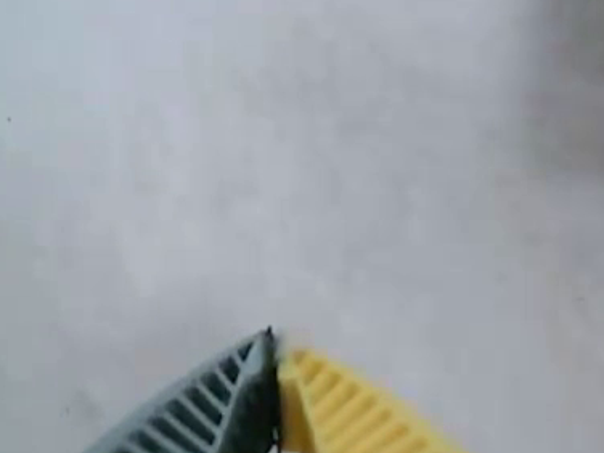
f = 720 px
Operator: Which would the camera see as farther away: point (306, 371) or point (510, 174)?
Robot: point (510, 174)
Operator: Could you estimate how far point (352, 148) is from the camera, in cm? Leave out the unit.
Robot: 20.2
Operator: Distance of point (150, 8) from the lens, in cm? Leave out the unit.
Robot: 23.6
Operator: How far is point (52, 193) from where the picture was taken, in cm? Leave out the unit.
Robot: 21.2
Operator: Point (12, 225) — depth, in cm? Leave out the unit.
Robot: 21.0
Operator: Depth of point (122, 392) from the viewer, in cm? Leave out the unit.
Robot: 18.3
